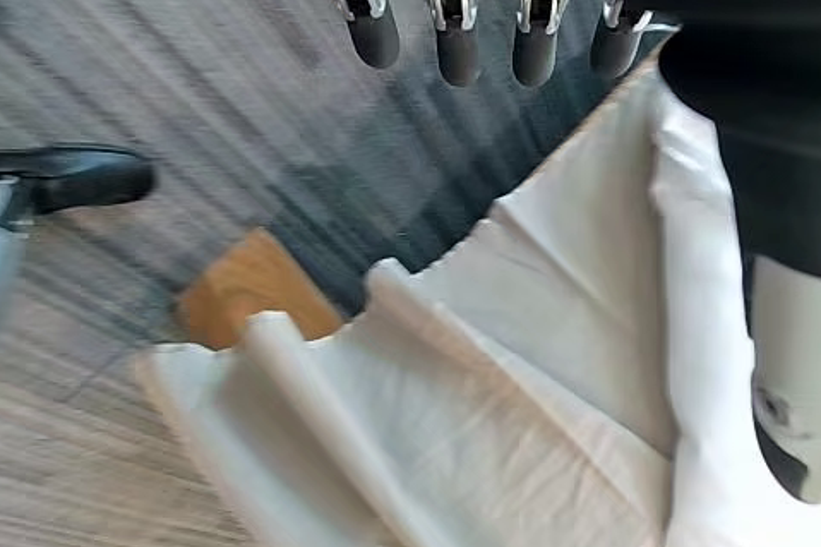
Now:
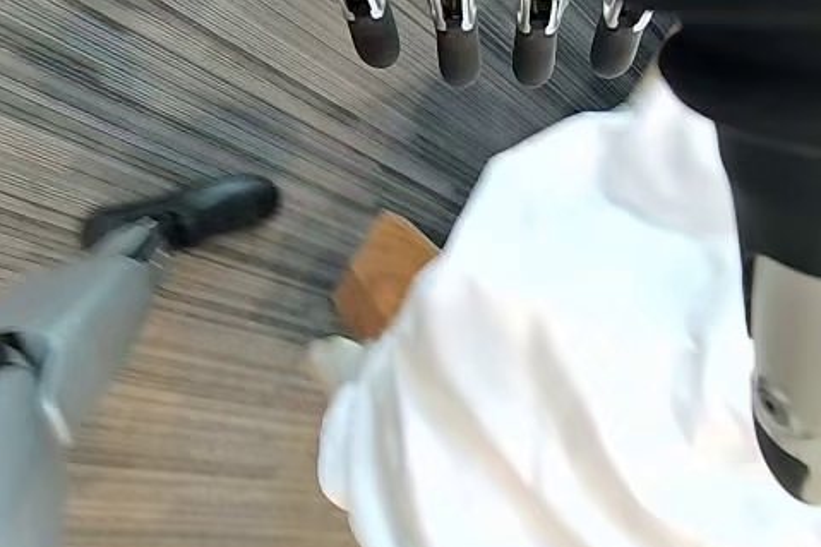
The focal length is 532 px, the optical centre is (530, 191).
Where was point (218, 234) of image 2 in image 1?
[75, 207]
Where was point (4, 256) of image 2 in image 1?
out of view
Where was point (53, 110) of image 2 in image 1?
out of view
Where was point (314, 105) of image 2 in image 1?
[224, 110]
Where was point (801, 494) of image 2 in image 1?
on the gripper
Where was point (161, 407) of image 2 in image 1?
out of view
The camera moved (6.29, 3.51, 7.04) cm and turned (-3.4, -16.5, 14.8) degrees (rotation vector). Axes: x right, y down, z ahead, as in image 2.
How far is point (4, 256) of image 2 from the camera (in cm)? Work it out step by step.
Same point in image 1: out of view, so can't triangulate
Estimated depth ~ 50.0 cm
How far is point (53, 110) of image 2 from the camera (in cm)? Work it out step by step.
Same point in image 1: out of view, so can't triangulate
Estimated depth ~ 48.5 cm
